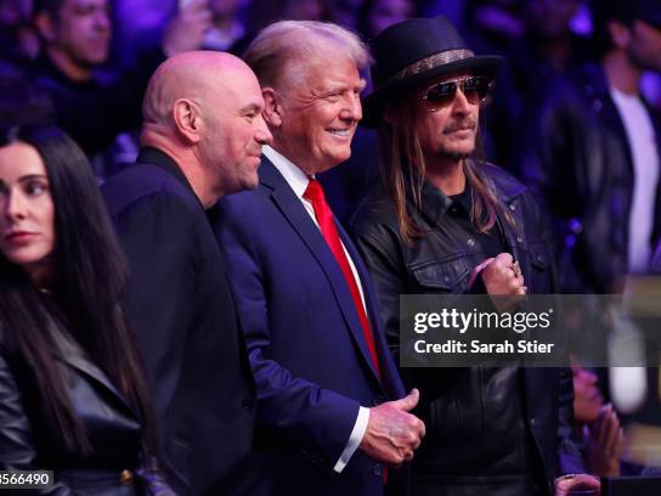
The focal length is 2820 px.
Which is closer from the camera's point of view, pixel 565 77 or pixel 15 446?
pixel 15 446

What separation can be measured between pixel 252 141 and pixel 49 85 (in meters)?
3.22

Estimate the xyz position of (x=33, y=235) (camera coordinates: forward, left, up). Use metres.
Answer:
(5.23, 0.55, 0.02)

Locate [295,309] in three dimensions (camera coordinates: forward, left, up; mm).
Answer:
(6729, 83, -146)

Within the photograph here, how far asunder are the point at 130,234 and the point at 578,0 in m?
6.80

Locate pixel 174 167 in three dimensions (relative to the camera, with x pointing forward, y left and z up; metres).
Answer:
(6.48, 0.36, 0.19)

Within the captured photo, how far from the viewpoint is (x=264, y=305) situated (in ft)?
21.9

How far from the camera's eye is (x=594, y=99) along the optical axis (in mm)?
12002

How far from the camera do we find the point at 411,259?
7493 millimetres

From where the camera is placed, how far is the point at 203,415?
630 cm

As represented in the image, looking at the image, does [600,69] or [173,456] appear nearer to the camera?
[173,456]

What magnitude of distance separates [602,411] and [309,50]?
2.14 meters

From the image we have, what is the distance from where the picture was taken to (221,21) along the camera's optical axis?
10.7 metres

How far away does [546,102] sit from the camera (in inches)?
463

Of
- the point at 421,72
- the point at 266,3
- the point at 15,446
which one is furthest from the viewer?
the point at 266,3

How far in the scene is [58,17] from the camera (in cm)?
1016

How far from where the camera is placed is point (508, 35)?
12155 mm

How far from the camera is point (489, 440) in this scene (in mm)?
7406

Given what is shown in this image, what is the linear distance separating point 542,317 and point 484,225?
299 millimetres

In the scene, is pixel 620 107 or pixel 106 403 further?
pixel 620 107

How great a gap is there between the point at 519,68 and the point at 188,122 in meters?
5.59

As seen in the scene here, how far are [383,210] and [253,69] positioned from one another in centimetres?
55

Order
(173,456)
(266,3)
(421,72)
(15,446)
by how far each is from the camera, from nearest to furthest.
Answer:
(15,446) < (173,456) < (421,72) < (266,3)
